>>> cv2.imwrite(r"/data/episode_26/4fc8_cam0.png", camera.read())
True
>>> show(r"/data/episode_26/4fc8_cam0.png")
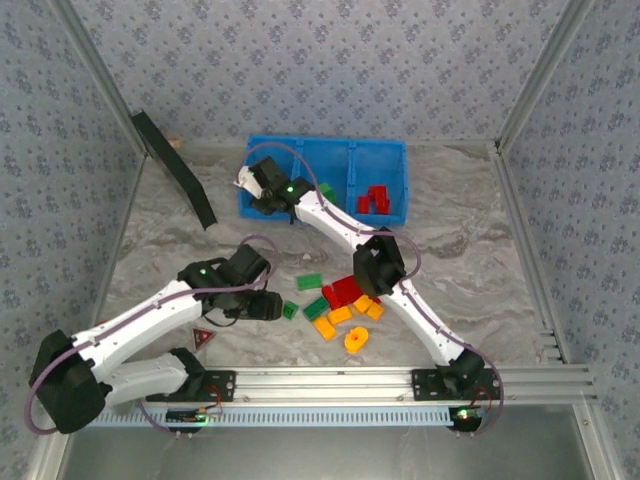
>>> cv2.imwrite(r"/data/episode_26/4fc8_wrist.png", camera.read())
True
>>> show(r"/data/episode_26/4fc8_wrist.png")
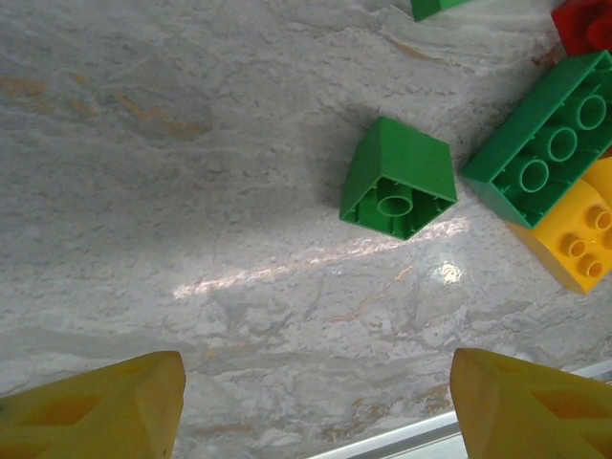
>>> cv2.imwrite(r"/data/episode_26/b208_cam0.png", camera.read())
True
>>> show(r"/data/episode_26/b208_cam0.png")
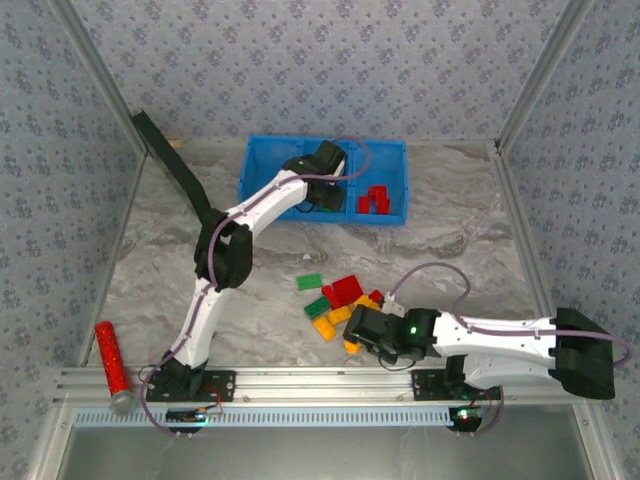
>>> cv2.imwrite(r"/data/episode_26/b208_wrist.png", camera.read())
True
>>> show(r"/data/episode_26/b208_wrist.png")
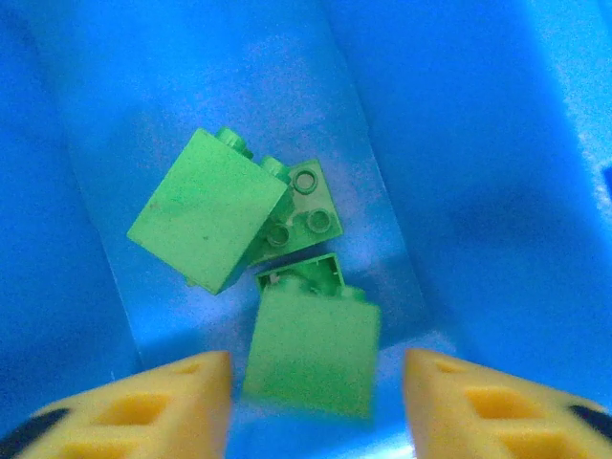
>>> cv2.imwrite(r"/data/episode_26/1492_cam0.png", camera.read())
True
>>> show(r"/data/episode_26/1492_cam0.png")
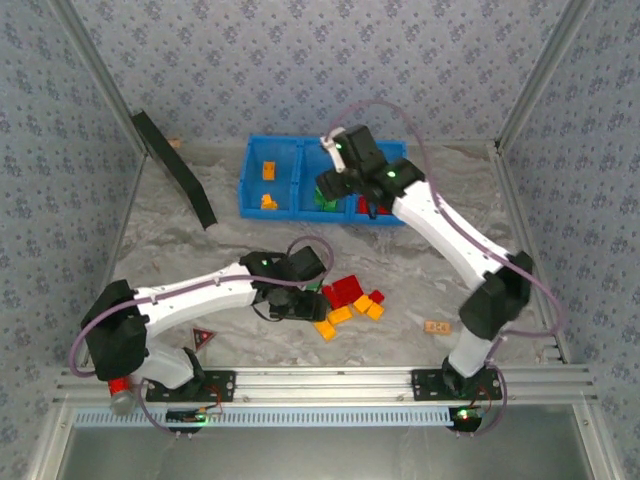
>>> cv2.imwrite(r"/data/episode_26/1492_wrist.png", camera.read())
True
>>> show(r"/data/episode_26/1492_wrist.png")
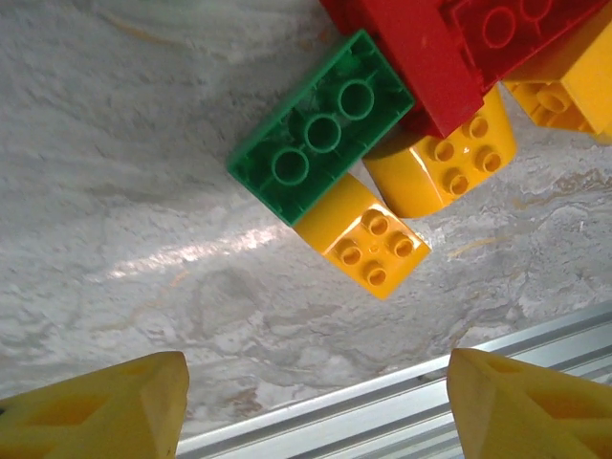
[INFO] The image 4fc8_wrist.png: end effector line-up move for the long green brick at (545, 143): Right 3.5in, then up 1.6in.
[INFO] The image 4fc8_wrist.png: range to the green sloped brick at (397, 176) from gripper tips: 2.6in.
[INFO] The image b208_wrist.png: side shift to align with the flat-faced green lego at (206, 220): Left 1.2in.
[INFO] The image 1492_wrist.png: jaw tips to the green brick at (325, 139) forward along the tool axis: 2.6in.
